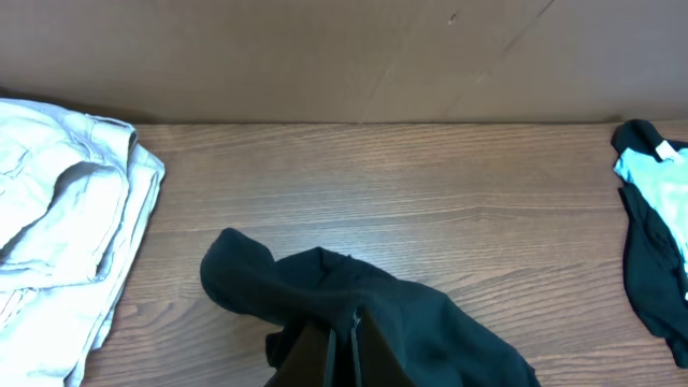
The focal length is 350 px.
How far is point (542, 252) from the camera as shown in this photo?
54.2 centimetres

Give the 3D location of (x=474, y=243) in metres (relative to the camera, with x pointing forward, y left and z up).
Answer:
(0.527, -0.195, -0.074)

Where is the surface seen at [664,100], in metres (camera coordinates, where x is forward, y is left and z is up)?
(0.614, -0.567, 0.167)

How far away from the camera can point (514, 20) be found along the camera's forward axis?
0.374 m

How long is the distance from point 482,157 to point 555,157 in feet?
0.476

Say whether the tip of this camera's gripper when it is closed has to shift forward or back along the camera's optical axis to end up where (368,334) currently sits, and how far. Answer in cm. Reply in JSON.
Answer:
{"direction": "back", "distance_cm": 2.3}

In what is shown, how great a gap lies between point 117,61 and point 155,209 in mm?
185

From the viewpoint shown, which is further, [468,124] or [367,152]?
[468,124]

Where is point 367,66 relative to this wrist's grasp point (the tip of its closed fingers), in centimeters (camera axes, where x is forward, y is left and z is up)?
(33.0, -2.7, 19.0)

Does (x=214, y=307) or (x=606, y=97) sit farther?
(x=606, y=97)

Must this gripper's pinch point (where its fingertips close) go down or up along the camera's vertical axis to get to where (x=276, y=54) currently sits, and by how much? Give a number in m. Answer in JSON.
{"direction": "up", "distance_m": 0.191}

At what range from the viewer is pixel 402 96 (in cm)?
50.4

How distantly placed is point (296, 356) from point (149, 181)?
1.451 feet

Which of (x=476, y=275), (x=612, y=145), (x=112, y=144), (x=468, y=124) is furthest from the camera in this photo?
(x=612, y=145)

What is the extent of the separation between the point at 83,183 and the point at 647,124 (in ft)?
2.964

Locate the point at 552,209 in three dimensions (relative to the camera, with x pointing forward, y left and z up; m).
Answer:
(0.575, -0.342, -0.024)

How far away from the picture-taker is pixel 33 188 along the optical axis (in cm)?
35.1

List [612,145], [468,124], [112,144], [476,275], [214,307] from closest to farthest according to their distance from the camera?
[112,144]
[214,307]
[476,275]
[468,124]
[612,145]

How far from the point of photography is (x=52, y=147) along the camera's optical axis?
35.3 cm

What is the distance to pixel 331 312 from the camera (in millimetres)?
84

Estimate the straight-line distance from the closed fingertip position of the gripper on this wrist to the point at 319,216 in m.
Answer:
0.407

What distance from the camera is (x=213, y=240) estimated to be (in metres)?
0.462

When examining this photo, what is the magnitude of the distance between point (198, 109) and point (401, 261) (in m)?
0.358

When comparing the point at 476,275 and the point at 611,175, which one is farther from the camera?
the point at 611,175

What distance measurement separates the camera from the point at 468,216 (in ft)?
1.779

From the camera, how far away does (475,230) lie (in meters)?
0.535

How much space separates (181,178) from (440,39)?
381 millimetres
